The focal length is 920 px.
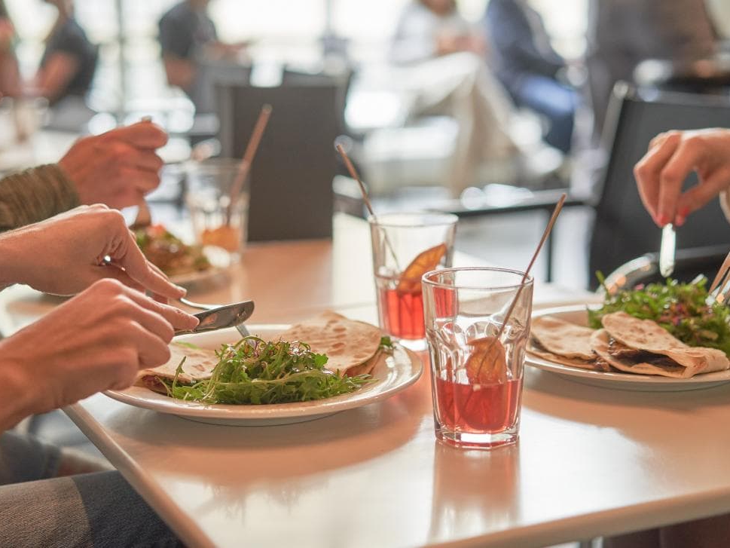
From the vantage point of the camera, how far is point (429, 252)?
1173mm

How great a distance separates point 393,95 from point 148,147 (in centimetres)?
514

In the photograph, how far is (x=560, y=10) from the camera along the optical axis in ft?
29.4

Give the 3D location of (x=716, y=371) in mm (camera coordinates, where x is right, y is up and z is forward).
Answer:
(355, -98, 937)

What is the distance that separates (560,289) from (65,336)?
0.91 metres

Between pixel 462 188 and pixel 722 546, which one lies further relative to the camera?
pixel 462 188

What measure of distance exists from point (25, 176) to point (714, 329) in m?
1.02

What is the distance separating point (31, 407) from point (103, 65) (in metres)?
7.89

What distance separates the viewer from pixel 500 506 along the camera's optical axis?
0.70 meters

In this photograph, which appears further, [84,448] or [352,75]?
[352,75]

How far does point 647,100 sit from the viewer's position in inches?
82.9

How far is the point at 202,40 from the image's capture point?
641cm

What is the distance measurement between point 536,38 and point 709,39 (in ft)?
3.89

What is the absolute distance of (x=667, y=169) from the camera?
124 cm

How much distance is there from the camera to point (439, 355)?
84cm

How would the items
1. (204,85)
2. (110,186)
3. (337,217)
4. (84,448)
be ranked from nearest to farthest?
(110,186) → (337,217) → (84,448) → (204,85)

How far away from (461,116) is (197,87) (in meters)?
1.59

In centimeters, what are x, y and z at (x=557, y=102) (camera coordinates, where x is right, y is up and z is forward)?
(125, 111, 599)

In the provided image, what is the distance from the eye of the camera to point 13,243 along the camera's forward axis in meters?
0.94

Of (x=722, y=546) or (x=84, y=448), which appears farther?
(x=84, y=448)

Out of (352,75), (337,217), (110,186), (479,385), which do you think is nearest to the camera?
(479,385)

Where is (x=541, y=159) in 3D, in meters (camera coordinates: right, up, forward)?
(1.20, 0.78, 6.30)

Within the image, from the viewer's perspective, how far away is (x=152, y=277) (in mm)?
1000
